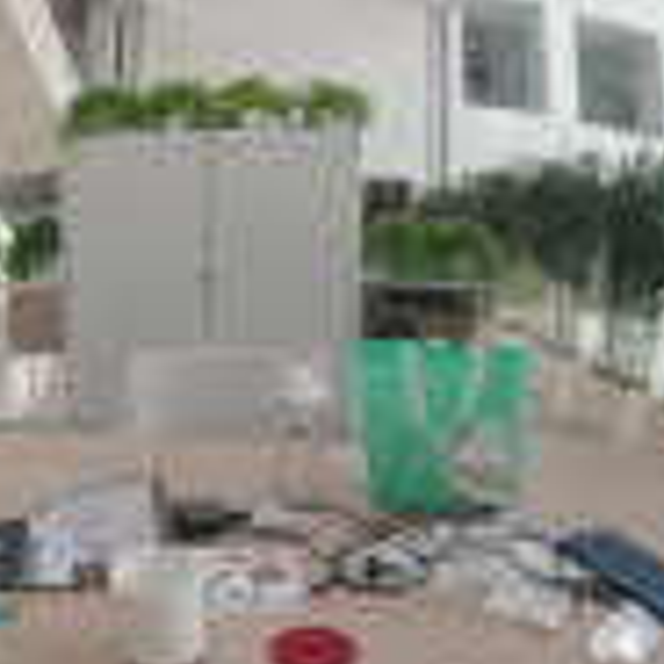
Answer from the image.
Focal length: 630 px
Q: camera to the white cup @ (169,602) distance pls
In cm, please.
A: 50 centimeters
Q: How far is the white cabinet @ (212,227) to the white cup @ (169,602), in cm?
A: 289 centimeters
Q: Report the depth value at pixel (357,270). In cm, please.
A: 333 centimeters
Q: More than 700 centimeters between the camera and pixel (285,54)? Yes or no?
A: yes
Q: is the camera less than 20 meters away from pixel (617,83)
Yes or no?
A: yes
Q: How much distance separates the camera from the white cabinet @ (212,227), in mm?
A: 3239 millimeters
